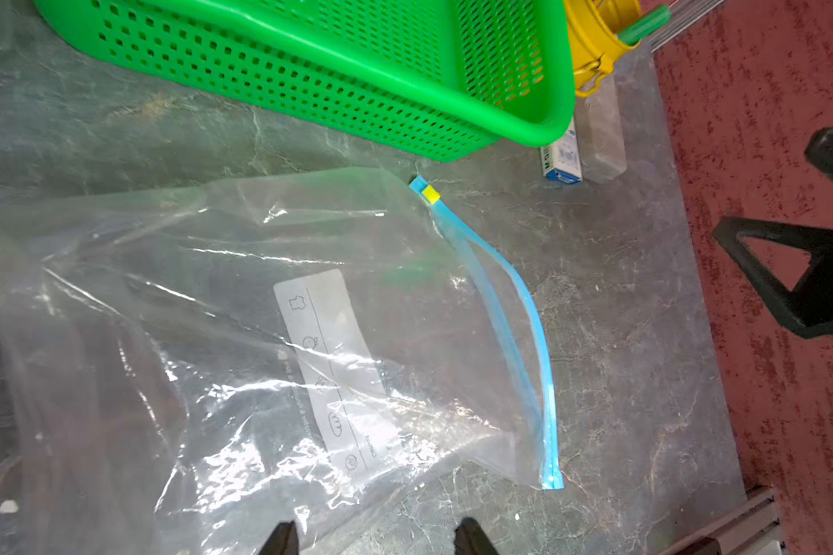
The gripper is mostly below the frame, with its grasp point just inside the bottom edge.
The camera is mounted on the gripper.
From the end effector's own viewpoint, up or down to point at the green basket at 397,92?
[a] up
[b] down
[a] up
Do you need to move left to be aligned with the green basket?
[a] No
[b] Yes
[a] No
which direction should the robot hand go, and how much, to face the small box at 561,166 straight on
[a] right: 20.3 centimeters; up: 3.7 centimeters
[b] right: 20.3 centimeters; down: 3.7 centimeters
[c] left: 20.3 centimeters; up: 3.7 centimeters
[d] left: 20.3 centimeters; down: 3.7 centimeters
[a] right: 20.3 centimeters; up: 3.7 centimeters
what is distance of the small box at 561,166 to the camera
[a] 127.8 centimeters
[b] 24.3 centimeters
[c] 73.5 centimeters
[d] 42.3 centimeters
[d] 42.3 centimeters
